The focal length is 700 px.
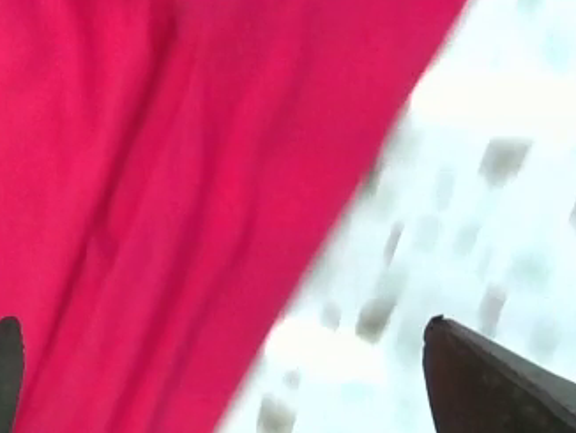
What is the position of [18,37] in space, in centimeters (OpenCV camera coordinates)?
(-12.7, -8.4, 32.1)

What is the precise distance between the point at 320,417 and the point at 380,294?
66 mm

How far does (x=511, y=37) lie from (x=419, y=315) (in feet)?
0.404

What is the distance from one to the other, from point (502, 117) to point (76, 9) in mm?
194

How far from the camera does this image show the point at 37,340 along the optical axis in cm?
33.5

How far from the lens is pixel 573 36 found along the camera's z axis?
29.3cm

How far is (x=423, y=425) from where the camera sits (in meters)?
0.321

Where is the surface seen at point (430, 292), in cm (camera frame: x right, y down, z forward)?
(6.2, 3.4, 31.3)

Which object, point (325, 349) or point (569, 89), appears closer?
point (569, 89)

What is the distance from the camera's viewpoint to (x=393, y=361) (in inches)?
12.57

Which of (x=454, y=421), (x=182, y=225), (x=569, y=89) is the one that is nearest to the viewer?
(x=454, y=421)

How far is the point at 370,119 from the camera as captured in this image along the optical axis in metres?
0.306

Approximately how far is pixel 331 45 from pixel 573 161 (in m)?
0.112

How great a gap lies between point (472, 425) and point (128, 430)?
0.253 meters

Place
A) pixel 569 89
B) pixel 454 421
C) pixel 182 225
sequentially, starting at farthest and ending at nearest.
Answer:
1. pixel 182 225
2. pixel 569 89
3. pixel 454 421

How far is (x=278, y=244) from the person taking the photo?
318 mm

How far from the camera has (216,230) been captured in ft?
1.050

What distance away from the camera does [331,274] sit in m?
0.319

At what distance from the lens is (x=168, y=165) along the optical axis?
1.048 ft

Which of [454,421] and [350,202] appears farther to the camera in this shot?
[350,202]

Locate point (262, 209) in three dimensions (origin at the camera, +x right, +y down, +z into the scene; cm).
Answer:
(-1.2, -0.3, 31.6)
